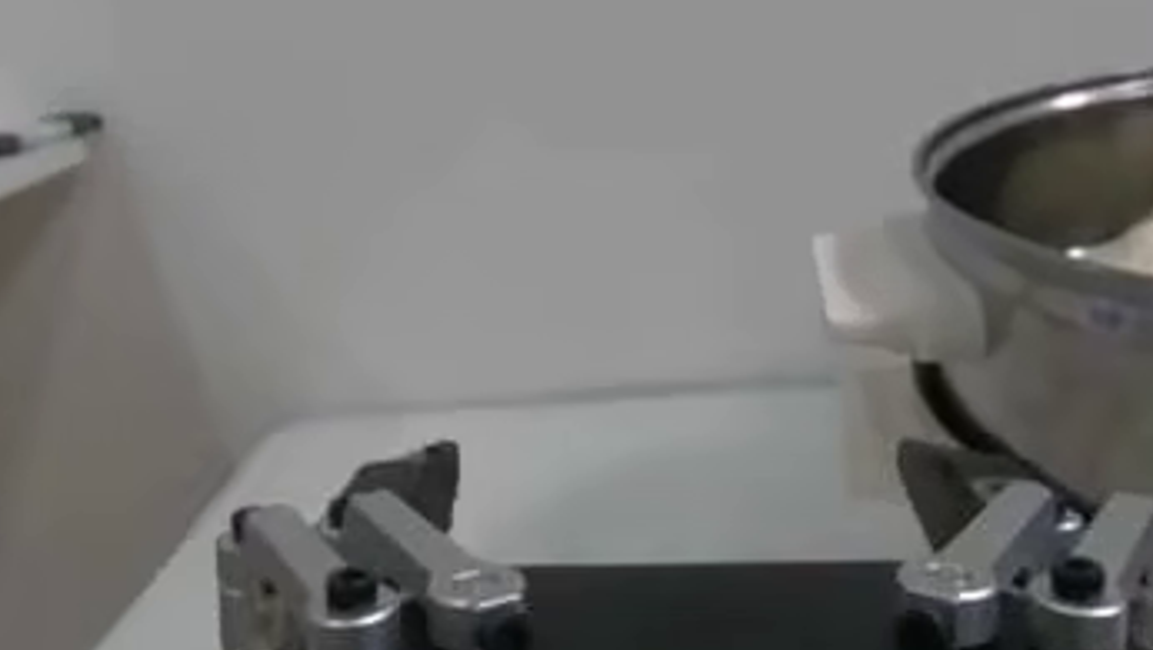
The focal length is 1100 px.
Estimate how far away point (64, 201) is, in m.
0.728
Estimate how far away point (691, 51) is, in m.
0.659
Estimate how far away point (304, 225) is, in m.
0.717
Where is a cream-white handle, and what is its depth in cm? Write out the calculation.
Location: (898, 301)
Edge pixels: (825, 304), (963, 281)
Size in the image = sqrt((963 - 825)**2 + (304 - 281)**2) = 140 px
Real size ~ 4.1 cm
Distance from the camera = focal length * real size / size in the image = 1100 * 4.1 / 140 = 32.2 cm
